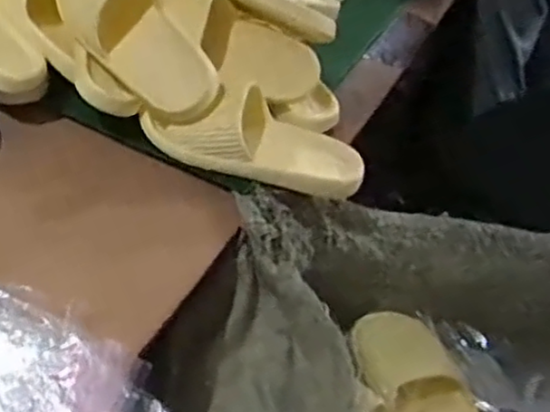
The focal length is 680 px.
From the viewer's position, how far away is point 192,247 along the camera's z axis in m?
0.720

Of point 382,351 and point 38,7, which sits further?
point 382,351

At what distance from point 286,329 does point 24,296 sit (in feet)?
0.953

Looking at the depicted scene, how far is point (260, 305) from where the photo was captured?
2.469ft

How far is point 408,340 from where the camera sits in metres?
0.908

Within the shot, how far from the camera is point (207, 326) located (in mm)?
730

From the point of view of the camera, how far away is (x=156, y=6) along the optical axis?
2.469ft

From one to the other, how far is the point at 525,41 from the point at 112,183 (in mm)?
1118

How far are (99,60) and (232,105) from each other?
0.551ft

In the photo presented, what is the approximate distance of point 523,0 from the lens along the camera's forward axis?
1.485m

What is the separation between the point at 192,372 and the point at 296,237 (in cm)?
18.3

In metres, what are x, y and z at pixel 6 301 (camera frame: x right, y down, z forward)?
(-0.230, 0.083, 0.564)

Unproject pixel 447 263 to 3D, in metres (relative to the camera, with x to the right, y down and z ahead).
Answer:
(0.224, 0.075, 0.949)

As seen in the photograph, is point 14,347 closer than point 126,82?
Yes

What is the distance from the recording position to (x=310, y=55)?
836 millimetres

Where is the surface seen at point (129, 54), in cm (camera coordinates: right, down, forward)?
(-16.8, -17.5, 76.4)

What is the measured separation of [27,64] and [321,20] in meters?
0.352

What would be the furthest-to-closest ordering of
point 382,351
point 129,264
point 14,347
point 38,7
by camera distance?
1. point 382,351
2. point 38,7
3. point 129,264
4. point 14,347

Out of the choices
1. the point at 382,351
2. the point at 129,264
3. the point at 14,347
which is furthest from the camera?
the point at 382,351

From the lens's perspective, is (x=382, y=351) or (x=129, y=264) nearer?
(x=129, y=264)

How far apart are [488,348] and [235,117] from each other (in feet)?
1.637

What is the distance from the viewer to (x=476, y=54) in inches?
64.81

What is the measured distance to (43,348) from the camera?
0.540 metres
